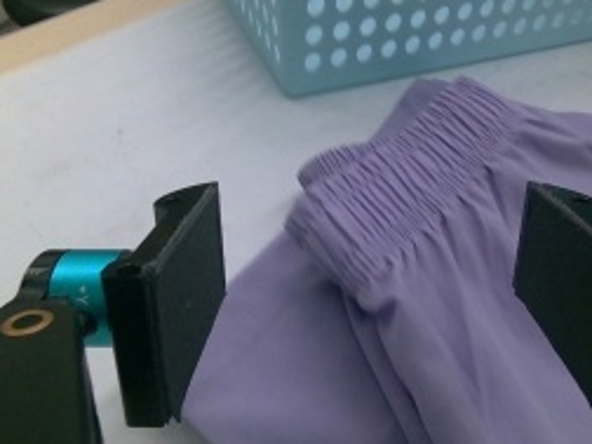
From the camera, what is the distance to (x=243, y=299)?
0.617 feet

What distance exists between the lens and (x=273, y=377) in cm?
16.7

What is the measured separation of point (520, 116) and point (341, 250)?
117mm

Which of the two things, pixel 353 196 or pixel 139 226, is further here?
pixel 139 226

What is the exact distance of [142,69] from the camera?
0.30 metres

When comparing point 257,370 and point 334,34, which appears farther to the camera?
point 334,34

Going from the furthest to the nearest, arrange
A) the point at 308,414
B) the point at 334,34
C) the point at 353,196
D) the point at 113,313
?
the point at 334,34
the point at 353,196
the point at 308,414
the point at 113,313

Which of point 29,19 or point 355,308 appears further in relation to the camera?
point 29,19

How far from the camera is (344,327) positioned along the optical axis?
0.18 metres

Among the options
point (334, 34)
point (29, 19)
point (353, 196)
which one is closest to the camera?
point (353, 196)

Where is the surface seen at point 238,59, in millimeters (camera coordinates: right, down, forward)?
(-35, -99, 312)

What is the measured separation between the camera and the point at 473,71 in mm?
309

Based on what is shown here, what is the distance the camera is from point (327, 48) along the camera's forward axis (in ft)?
0.88

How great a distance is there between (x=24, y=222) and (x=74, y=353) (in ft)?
0.60

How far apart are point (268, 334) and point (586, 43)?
312mm

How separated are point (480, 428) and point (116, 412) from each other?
11.2 centimetres

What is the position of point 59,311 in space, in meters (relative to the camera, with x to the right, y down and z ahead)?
(-0.032, 0.012, 0.072)

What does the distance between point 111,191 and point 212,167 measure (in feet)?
0.15

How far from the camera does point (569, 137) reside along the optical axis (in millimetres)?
215

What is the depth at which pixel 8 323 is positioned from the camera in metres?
0.07

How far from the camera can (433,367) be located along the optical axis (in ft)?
0.47

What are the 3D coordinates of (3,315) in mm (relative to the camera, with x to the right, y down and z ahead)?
(-40, 13, 72)

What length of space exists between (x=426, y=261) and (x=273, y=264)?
6.0cm
